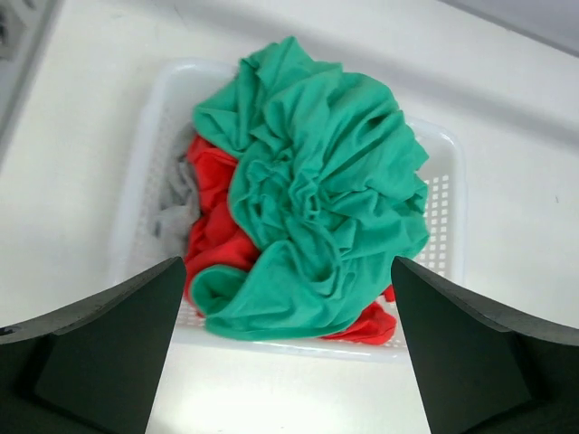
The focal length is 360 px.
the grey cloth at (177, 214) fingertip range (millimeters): 206
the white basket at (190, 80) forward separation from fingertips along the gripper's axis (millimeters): 245
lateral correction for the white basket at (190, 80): left
